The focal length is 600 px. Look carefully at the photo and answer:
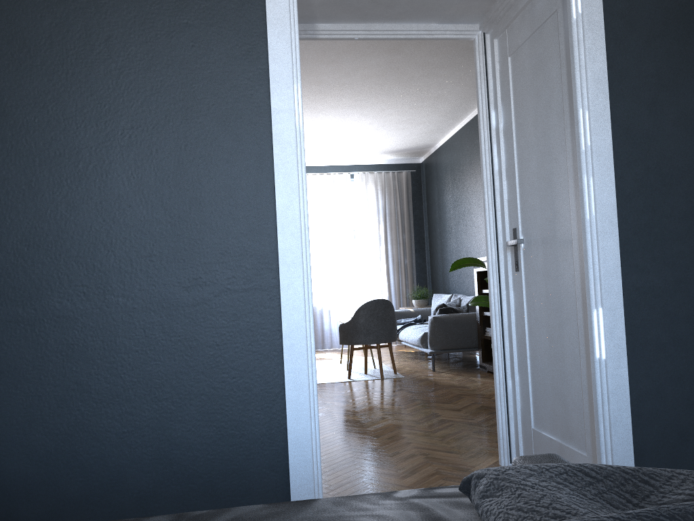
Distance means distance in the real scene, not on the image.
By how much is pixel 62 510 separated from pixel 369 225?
798 cm

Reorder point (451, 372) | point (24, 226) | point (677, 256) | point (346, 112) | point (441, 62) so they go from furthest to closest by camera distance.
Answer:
point (346, 112)
point (451, 372)
point (441, 62)
point (677, 256)
point (24, 226)

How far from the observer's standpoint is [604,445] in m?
2.07

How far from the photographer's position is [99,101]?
191cm

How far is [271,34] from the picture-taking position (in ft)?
6.42

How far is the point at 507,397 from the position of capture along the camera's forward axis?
9.79ft

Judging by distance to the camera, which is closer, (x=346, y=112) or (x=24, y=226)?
(x=24, y=226)

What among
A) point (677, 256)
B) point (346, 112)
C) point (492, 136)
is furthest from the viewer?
point (346, 112)

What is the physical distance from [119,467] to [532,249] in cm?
191

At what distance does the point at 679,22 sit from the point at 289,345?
1.81m

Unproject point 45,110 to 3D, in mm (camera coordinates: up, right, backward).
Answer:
(500, -947, -1890)

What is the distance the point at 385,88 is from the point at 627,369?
481cm

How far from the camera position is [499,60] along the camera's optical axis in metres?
2.98

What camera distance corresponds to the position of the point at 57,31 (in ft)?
6.24

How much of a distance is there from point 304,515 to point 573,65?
6.11 ft

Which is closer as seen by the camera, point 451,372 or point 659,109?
point 659,109

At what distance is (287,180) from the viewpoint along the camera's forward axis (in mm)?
1946

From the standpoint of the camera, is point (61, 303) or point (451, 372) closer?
point (61, 303)

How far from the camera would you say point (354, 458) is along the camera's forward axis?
3.27 meters

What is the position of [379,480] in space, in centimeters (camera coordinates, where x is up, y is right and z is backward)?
(-101, 16, -288)

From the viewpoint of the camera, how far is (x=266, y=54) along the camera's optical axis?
6.51ft

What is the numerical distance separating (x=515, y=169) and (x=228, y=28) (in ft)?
4.95

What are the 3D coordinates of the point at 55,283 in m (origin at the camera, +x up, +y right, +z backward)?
(-0.04, -0.91, -1.87)
